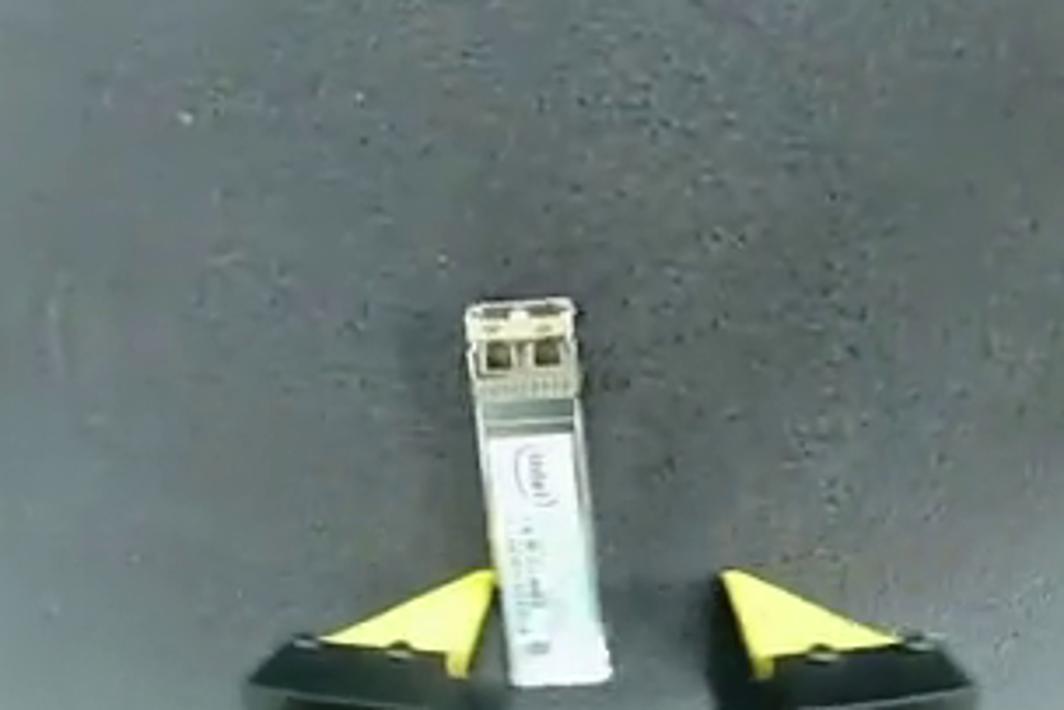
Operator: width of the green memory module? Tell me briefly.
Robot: I can't see the green memory module here.
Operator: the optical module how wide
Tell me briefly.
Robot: From the image, the width of the optical module is estimated at 1.3 centimeters.
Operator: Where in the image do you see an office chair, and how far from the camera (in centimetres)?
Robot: I don't see any office chair in this image.
